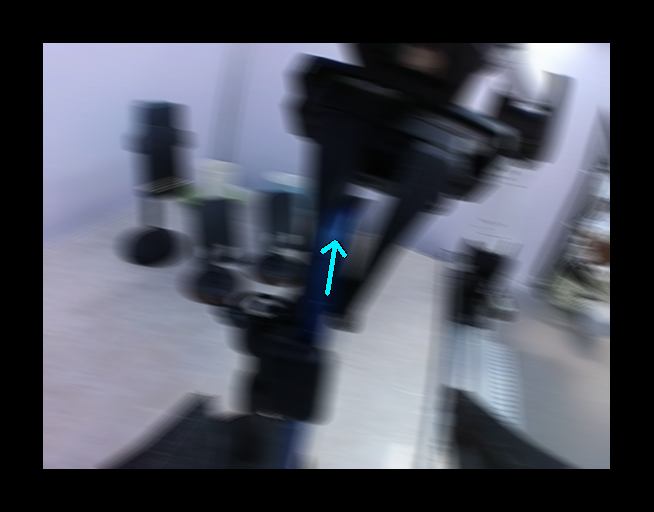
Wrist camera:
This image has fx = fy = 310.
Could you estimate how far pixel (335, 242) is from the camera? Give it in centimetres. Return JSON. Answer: {"result_cm": 10.6}
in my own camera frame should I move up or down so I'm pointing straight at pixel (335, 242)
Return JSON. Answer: {"result": "up"}
